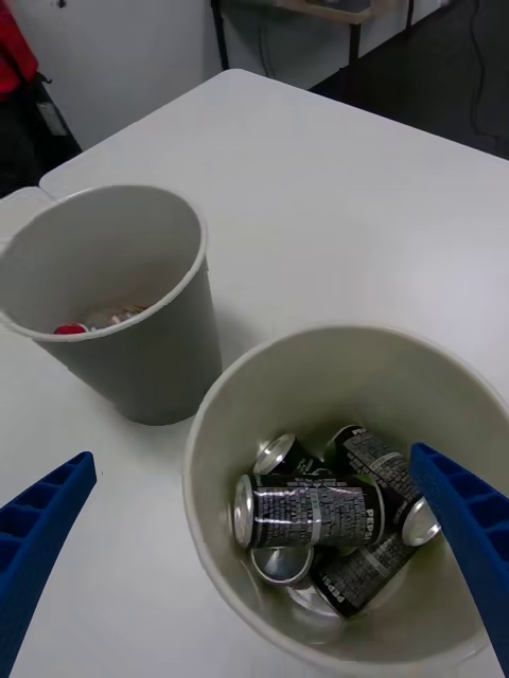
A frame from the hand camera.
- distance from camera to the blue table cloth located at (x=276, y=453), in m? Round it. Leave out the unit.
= not in frame
- If you measured straight from the point at (x=197, y=527) to the can located at (x=308, y=512) with a ruler, what would you get, in m? Round it. Leave out the unit.
= 0.10
- Is the point at (x=195, y=96) set back farther from the camera than the point at (x=241, y=168)? Yes or no?
= yes
- Distance, the point at (x=180, y=568) to the point at (x=444, y=406), in m? Round it. Leave out the unit.
= 0.31
